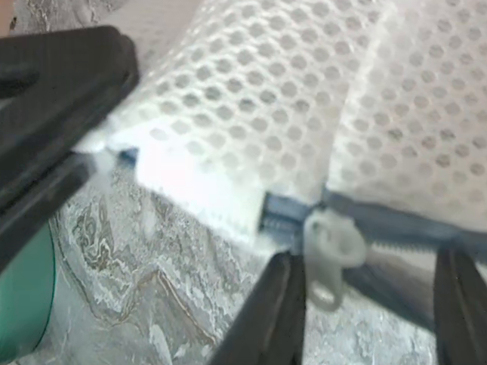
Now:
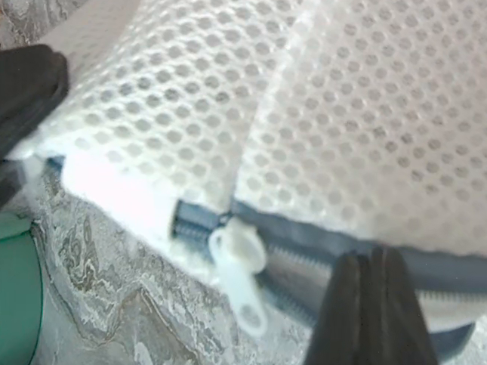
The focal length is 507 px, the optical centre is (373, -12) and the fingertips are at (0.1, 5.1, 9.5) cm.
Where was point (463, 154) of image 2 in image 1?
out of view
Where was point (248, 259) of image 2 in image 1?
[345, 253]
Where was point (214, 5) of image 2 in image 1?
out of view
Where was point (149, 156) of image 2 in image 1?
[233, 146]
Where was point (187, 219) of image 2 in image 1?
[276, 212]
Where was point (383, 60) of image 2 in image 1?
out of view
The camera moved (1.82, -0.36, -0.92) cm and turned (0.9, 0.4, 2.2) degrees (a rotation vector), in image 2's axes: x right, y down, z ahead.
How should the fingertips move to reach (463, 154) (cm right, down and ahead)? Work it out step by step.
In image 1: out of view, so can't triangulate
Depth by eye ≈ 10.1 cm
Right of the camera ≈ 1.8 cm
Down from the camera ≈ 3.1 cm
From the fingertips = (right, down, depth) - fingertips = (1.8, 3.1, 10.1) - (0.1, 5.1, 9.5) = (1.7, -2.0, 0.6) cm
Between the fingers? maybe
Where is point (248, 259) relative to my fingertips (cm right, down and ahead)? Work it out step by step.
In image 1: (345, 253)
Lens distortion: small
Corrected for the turn = (345, 253) rotated by (-0.9, -0.4, -2.2) degrees = (352, 264)
Disparity in x = 352 - 248 = 104 px
Pixels from centre = 352 - 373 = -21 px
Depth = (focal length · move right - pixels from centre · move ahead) / disparity = (507 · 1.82 - (-21) · (-0.92)) / 104 = (922.74 - 19.32) / 104 = 903.42 / 104 = 8.7 cm
Right of the camera ≈ -2.1 cm
Down from the camera ≈ 4.3 cm
From the fingertips = (right, down, depth) - fingertips = (-2.1, 4.3, 8.7) - (0.1, 5.1, 9.5) = (-2.2, -0.8, -0.8) cm
Between the fingers? maybe
